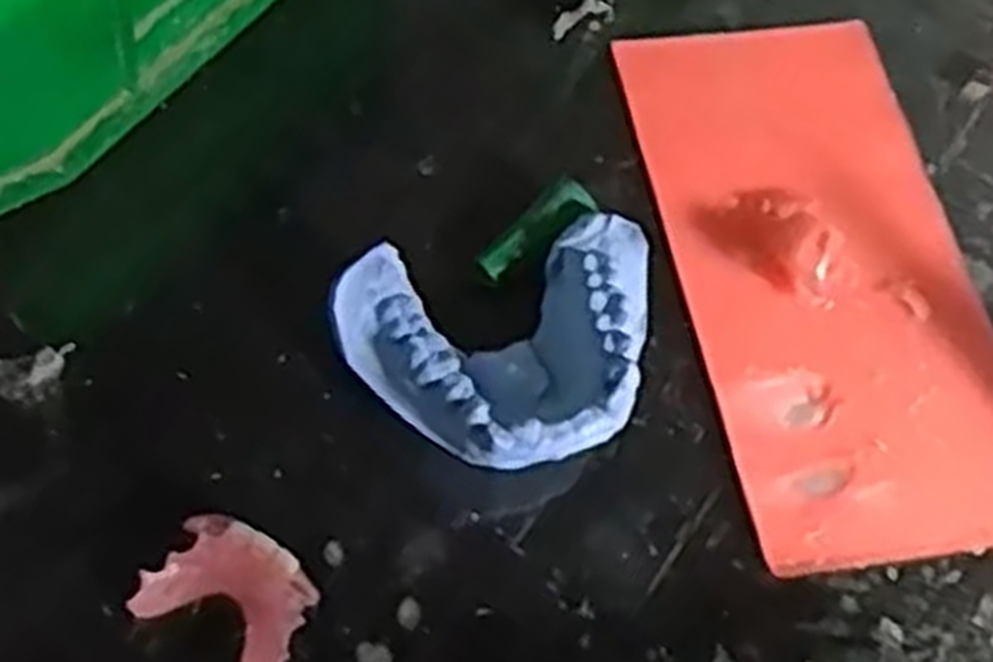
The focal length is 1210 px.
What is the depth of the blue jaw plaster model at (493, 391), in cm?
27.6
